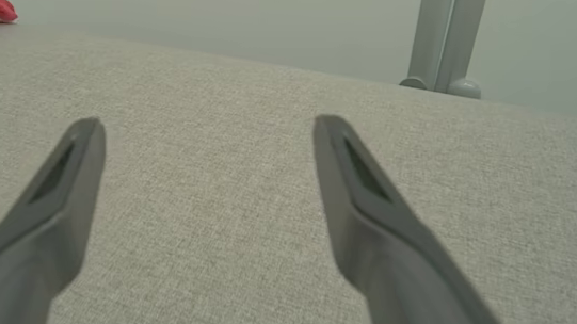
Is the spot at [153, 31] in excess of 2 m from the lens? no
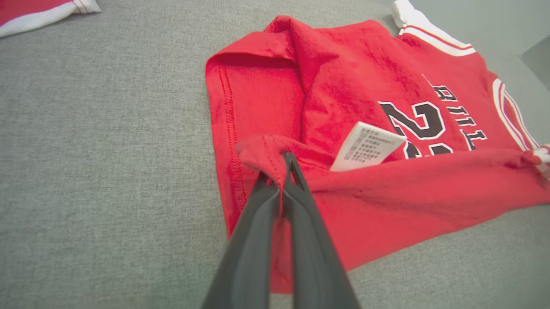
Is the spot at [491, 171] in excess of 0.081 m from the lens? yes
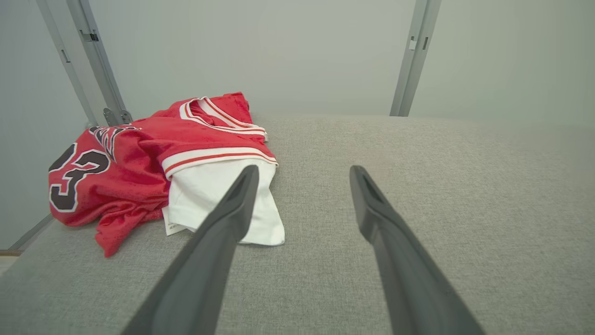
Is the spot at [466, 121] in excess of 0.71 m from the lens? no
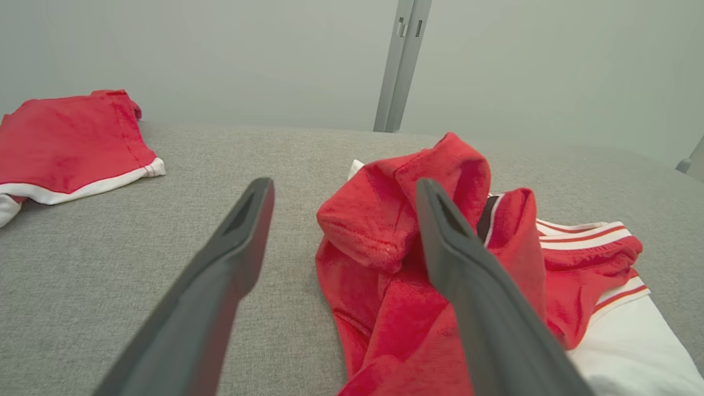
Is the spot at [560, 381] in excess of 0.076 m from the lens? no
